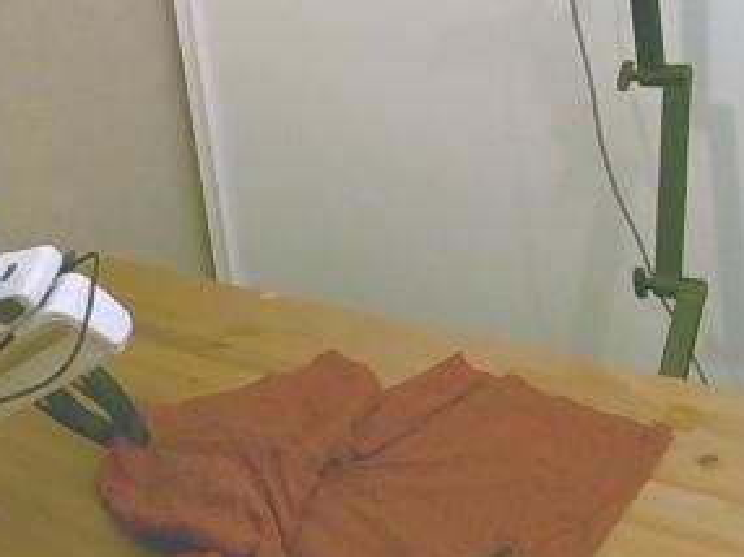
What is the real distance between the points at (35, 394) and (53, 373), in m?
0.039
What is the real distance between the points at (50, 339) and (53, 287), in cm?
5.0
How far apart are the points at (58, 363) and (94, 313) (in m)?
0.069
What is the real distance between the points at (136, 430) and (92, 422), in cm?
4.8
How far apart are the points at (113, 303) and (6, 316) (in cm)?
8.8
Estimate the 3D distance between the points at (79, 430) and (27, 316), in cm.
15.4
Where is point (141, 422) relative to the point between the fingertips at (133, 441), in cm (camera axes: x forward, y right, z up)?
-1.8, 0.9, 2.2
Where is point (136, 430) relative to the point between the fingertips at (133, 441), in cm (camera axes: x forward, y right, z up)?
-2.7, 0.6, 1.7
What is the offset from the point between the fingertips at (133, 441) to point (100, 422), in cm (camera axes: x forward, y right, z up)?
0.2, -3.1, 1.6
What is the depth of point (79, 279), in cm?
85.9
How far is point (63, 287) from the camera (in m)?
0.848
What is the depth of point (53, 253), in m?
0.861
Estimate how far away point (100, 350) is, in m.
0.858
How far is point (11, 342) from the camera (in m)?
0.868
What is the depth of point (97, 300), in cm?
85.5
